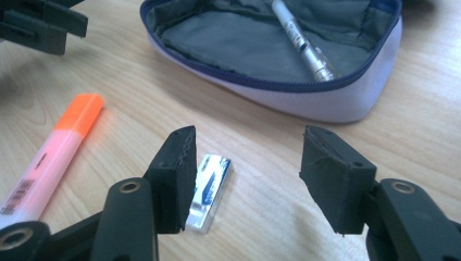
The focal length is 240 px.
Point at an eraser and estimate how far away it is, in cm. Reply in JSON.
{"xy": [213, 173], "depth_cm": 13.9}
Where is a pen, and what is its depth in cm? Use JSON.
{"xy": [314, 58], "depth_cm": 17.5}
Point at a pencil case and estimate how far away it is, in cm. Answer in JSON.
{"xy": [223, 37], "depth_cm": 23.4}
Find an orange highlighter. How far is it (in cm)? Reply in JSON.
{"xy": [23, 207], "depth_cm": 14.5}
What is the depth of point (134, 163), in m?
0.17
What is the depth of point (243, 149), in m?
0.16
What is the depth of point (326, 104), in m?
0.14
